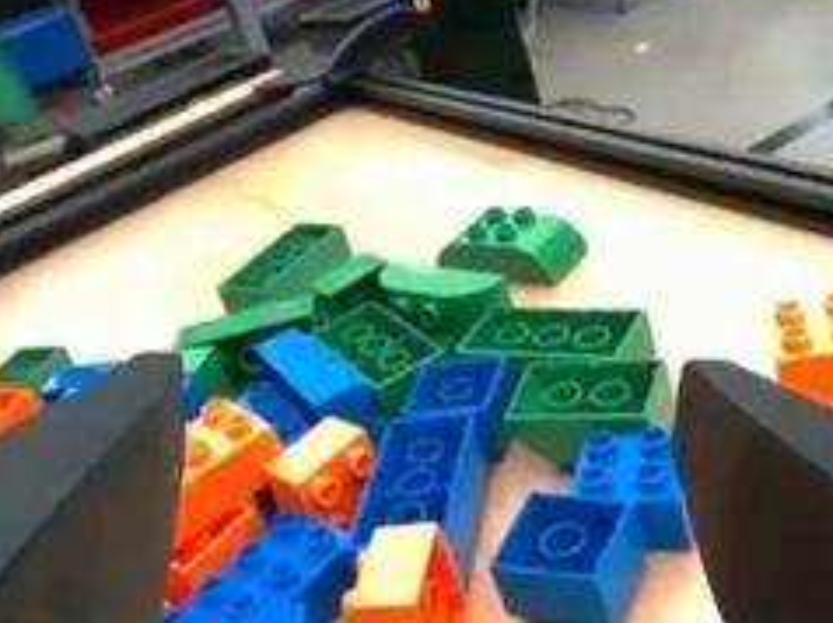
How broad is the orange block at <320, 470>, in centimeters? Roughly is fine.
roughly 3 centimeters

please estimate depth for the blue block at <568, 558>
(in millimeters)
It's 309 millimeters away.

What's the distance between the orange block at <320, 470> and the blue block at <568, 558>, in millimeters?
Straight line: 91 millimeters.

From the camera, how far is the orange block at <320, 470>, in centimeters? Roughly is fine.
I'd say 37 centimeters.

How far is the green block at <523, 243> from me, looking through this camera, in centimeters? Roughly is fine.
Around 50 centimeters.

